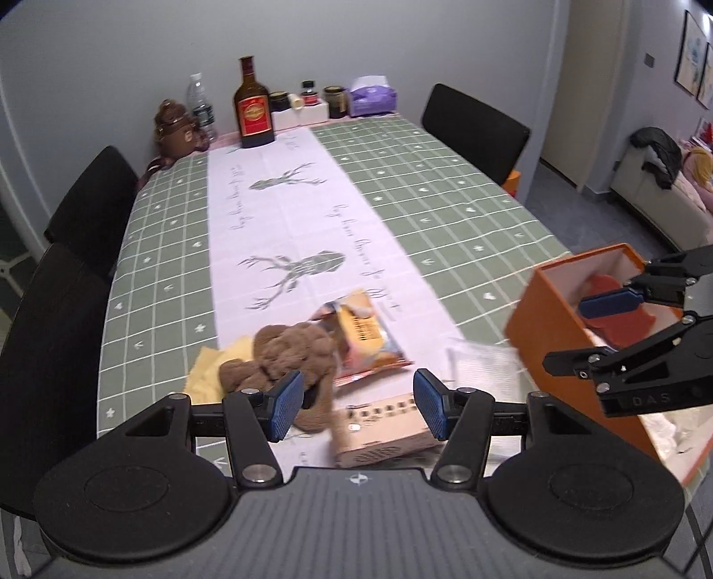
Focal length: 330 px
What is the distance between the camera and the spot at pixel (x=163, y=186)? The depth is 68.8 centimeters.
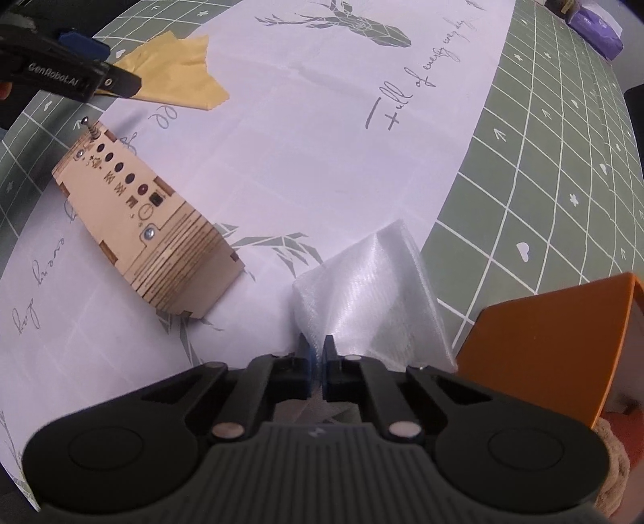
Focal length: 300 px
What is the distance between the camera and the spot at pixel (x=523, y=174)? The depth is 20.6 centimeters.
